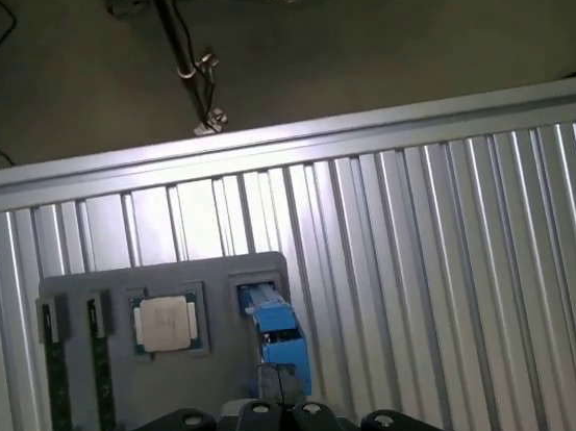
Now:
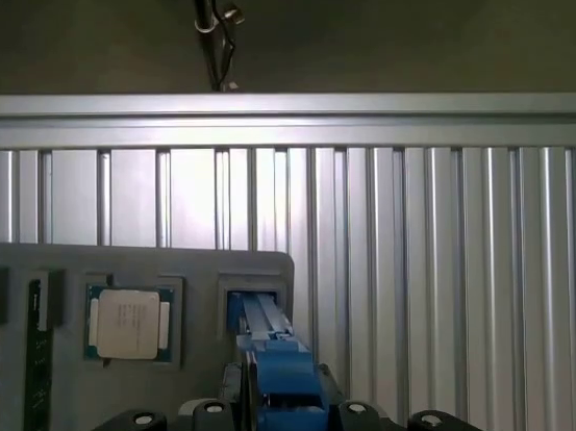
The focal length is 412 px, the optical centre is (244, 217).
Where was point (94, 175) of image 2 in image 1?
[120, 213]
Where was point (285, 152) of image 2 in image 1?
[266, 173]
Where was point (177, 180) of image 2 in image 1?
[186, 207]
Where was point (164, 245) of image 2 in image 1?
[182, 259]
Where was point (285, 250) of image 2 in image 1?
[278, 249]
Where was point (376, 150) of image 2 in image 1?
[336, 161]
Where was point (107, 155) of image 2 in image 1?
[128, 196]
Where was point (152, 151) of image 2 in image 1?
[163, 188]
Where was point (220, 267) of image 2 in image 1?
[228, 269]
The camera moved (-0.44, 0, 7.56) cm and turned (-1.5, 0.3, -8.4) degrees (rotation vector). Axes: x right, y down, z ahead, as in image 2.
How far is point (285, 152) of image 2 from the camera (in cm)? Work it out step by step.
Match in image 1: (266, 173)
Lens distortion: small
Corrected for the turn = (266, 173) rotated by (1.5, -0.3, 8.4) degrees = (271, 166)
Disparity in x = 271 - 285 = -14 px
Pixels from centre = 271 - 244 = 27 px
Depth = (focal length * move right - pixels from centre * move ahead) / disparity = (412 * (-0.44) - 27 * 7.56) / (-14) = (-181.28 - 204.12) / (-14) = -385.4 / (-14) = 27.5 cm
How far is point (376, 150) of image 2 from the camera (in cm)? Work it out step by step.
Match in image 1: (336, 161)
Lens distortion: small
Corrected for the turn = (336, 161) rotated by (1.5, -0.3, 8.4) degrees = (342, 164)
Disparity in x = 342 - 376 = -34 px
Pixels from centre = 342 - 244 = 98 px
Depth = (focal length * move right - pixels from centre * move ahead) / disparity = (412 * (-0.44) - 98 * 7.56) / (-34) = (-181.28 - 740.88) / (-34) = -922.16 / (-34) = 27.1 cm
